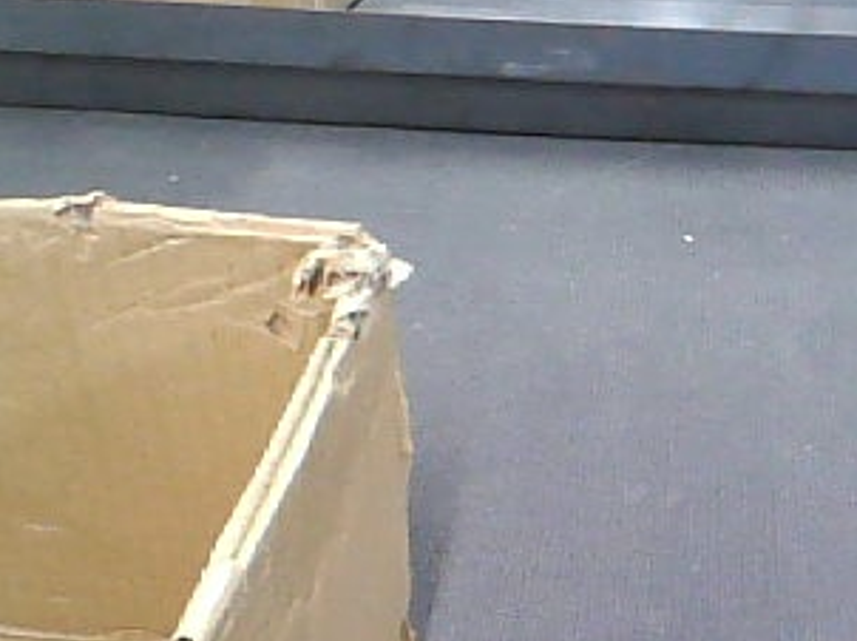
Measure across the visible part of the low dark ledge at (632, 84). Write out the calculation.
Actual span ≈ 7.2 cm
Opposite edges: (630, 141), (634, 31)
Apparent span = √((634 - 630)² + (141 - 31)²) = 110 px
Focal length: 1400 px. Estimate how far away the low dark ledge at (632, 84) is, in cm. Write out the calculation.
Distance = focal length × actual span / apparent span = 1400 × 7.2 / 110 = 91.6 cm
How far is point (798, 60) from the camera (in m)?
0.878
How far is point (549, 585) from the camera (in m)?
0.579
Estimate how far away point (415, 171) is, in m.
0.873
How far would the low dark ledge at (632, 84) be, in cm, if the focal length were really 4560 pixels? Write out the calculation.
Distance = focal length × actual span / apparent span = 4560 × 7.2 / 110 = 298.5 cm
